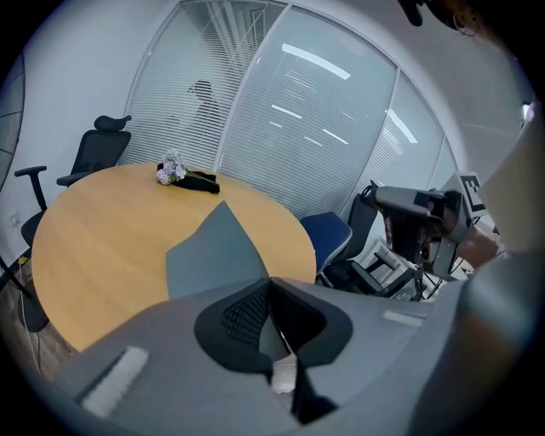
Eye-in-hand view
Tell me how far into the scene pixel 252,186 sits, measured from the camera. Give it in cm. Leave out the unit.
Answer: 95.9
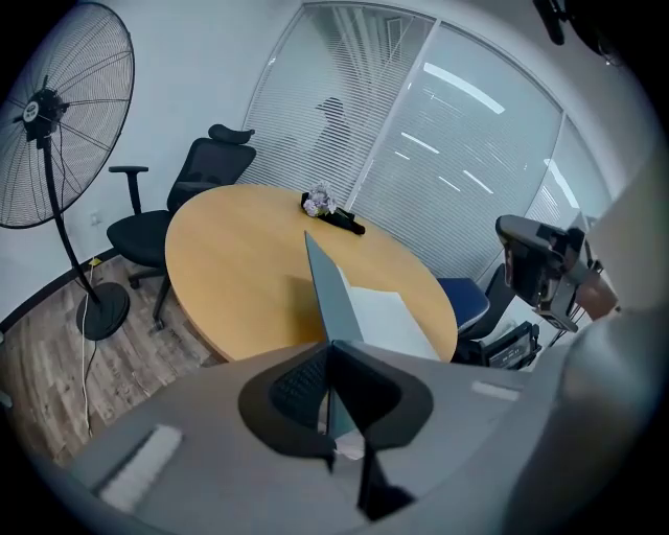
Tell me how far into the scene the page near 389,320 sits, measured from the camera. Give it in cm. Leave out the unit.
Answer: 28.4
